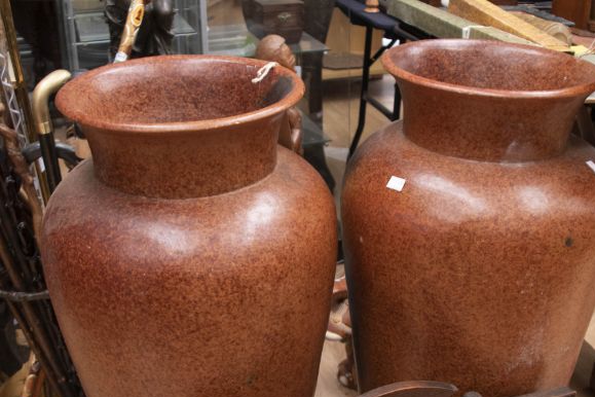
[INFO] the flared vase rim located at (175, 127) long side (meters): 0.3
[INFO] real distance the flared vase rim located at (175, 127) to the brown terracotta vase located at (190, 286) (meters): 0.2
